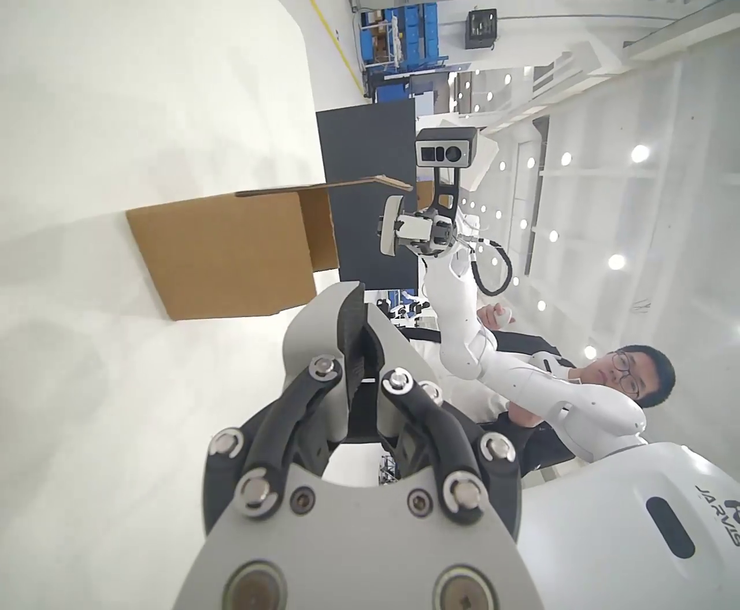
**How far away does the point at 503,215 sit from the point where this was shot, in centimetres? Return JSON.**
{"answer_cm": 718.7}

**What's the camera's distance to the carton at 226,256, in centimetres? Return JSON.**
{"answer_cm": 17.5}

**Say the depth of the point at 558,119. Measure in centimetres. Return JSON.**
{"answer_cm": 633.1}

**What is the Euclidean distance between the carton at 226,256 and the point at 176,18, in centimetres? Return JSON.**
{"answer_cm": 21.8}

